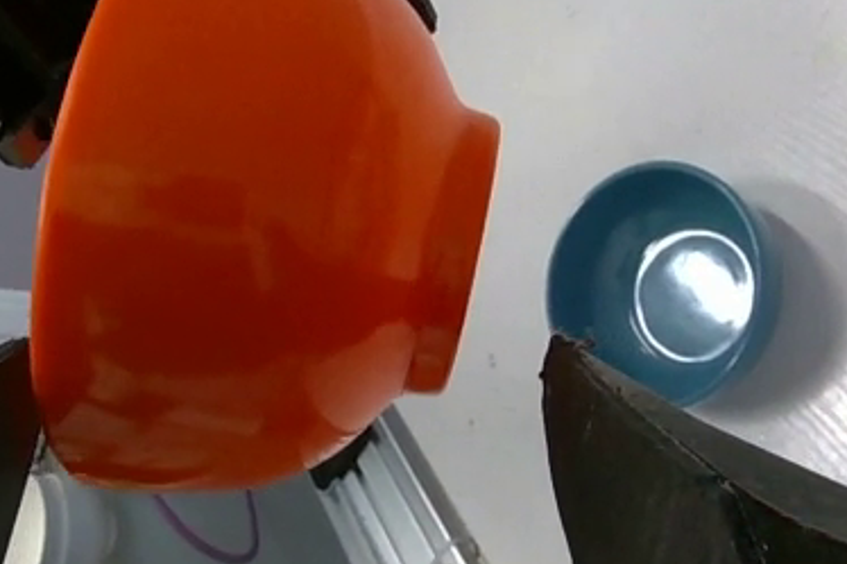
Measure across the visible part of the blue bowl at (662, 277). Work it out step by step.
True size ≈ 11.0 cm
Edges: (573, 217), (769, 335)
Size in pixels = √((769 - 573)² + (335 - 217)²) = 229 px
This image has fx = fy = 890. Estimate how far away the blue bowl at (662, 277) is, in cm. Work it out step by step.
Depth = focal length × true size / size in pixels = 890 × 11.0 / 229 = 42.8 cm
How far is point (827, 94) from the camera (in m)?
0.396
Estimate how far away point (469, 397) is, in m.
0.552
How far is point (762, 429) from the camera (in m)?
0.399
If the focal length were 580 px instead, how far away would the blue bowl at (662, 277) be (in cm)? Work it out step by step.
Depth = focal length × true size / size in pixels = 580 × 11.0 / 229 = 27.9 cm
